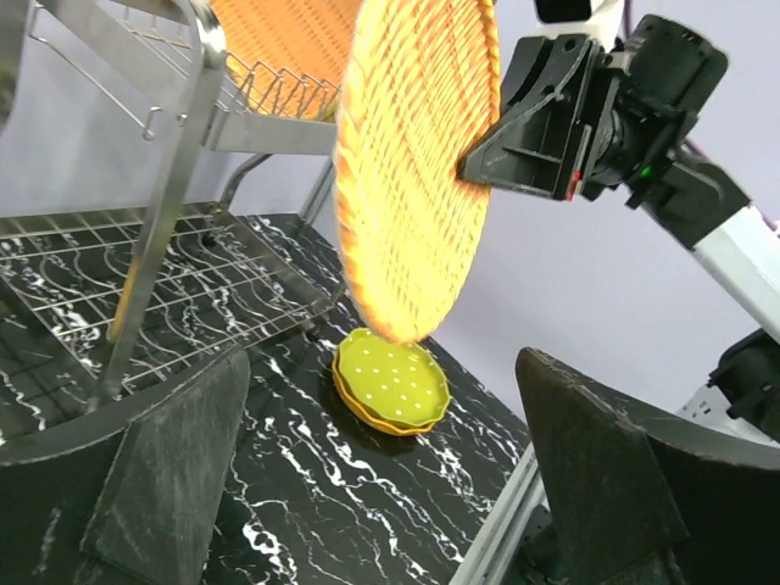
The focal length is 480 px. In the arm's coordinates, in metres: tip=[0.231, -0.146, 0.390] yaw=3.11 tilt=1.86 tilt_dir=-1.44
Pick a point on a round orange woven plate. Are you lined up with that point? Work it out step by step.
Round orange woven plate: pixel (421, 92)
Spot straight below the gripper: below the picture
Offset right in the picture ≈ -0.019 m
Offset up in the picture ≈ 0.113 m
Picture right, in the arm's axes = (cos(yaw), sin(yaw)) = (cos(3.11), sin(3.11)) = (-1.000, 0.032)
Picture up, in the arm's axes = (-sin(yaw), cos(yaw)) = (-0.032, -1.000)
Move = offset right × picture right + offset up × picture up = -0.019 × (-1.000, 0.032) + 0.113 × (-0.032, -1.000) = (0.015, -0.114) m
Goal = tip + move = (0.231, -0.146) + (0.015, -0.114) = (0.246, -0.260) m
Length of the move = √(0.015² + (-0.114)²) = 0.115 m
Lined up (within 0.02 m)? 0.115 ≥ 0.02, so no
